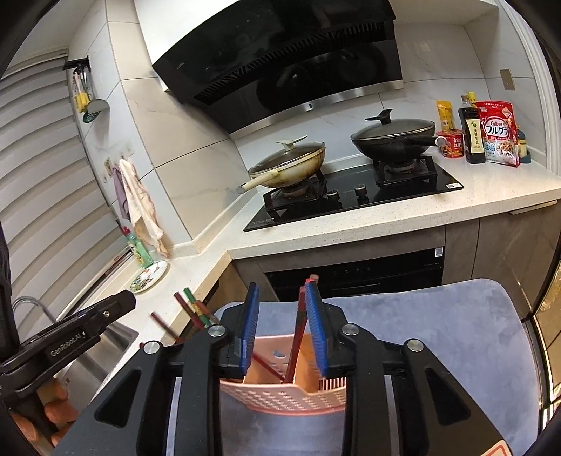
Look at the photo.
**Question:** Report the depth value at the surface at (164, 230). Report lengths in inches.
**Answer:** 30.8 in

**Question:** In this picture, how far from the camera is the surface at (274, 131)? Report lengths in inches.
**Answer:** 40.3 in

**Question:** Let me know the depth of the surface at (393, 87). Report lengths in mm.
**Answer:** 691 mm

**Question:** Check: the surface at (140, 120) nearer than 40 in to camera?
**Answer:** Yes

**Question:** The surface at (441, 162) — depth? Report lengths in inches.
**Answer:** 26.3 in

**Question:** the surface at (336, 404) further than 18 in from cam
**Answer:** No

